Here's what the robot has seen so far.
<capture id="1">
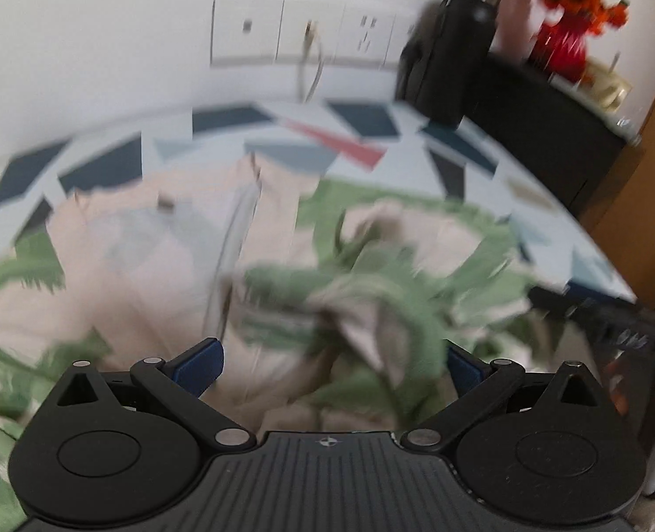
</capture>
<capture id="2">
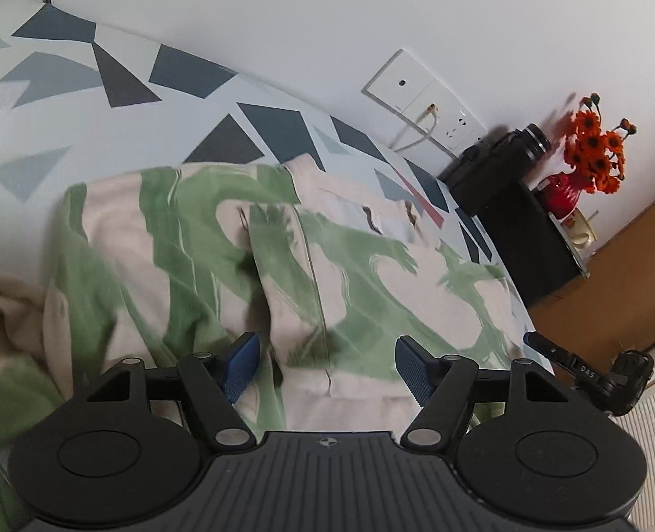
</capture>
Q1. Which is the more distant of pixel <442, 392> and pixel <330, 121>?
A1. I'd go with pixel <330, 121>.

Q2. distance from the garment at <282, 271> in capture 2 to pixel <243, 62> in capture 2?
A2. Around 339 mm, point to point.

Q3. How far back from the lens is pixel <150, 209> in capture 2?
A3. Close to 170 mm.

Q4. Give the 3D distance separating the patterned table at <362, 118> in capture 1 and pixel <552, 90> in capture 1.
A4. Close to 296 mm.

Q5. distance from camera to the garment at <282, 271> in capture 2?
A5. Depth: 194 mm.

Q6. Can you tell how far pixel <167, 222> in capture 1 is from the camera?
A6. Approximately 229 mm.

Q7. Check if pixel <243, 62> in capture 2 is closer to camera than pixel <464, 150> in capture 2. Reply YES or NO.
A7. YES

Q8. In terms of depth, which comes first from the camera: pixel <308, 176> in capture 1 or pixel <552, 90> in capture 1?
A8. Pixel <308, 176> in capture 1 is in front.

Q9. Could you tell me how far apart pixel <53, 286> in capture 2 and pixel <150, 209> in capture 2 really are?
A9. Around 85 mm.

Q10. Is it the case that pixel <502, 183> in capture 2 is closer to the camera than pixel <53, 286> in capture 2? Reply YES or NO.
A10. NO

